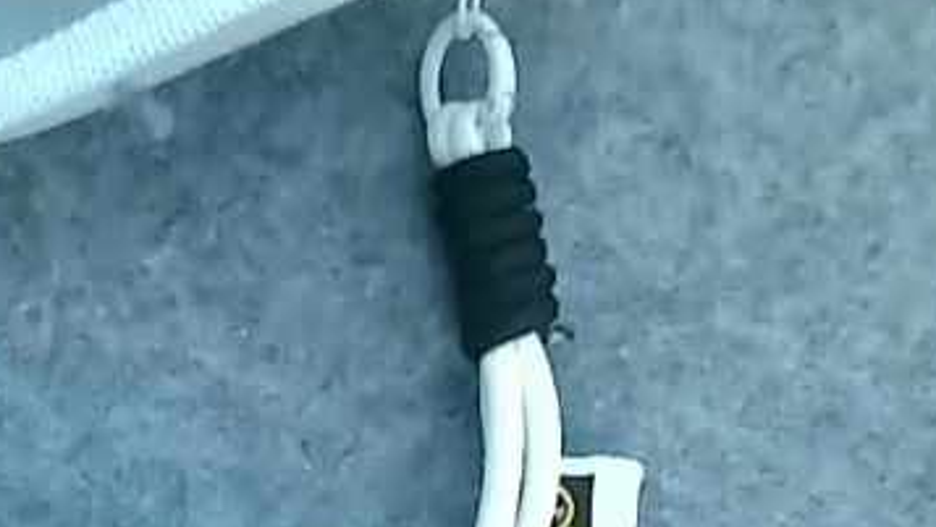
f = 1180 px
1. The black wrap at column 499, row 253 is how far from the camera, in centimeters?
About 19.3cm.
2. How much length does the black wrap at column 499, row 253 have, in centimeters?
It's 3.1cm long.
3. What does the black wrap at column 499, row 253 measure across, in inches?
Something like 0.6in.
